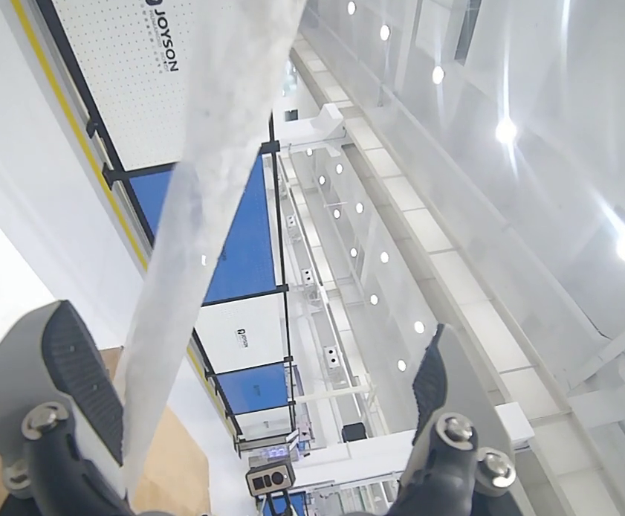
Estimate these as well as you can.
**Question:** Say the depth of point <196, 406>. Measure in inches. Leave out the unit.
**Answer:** 135.4

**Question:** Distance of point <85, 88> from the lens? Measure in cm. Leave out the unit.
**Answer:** 191.0

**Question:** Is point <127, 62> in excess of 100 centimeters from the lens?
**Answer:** yes

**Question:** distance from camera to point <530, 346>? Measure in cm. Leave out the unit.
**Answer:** 565.9

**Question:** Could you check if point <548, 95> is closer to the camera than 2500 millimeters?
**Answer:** no

